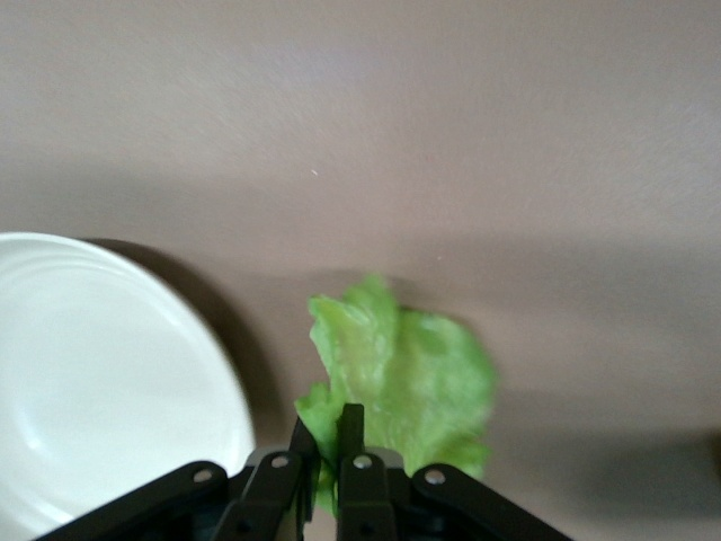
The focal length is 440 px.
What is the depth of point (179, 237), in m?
0.197
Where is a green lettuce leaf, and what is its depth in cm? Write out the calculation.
Location: (419, 371)
Endpoints: (295, 404), (489, 362)
Span in the image = sqrt((489 - 295)^2 + (404 - 362)^2) = 198 px
Physical span ≈ 8.0 cm
Depth = focal length * physical span / span in the image = 440 * 8.0 / 198 = 17.8 cm
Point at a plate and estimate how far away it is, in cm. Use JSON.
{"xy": [121, 391], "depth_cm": 21.2}
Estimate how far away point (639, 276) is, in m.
0.175
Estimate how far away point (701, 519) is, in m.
0.192
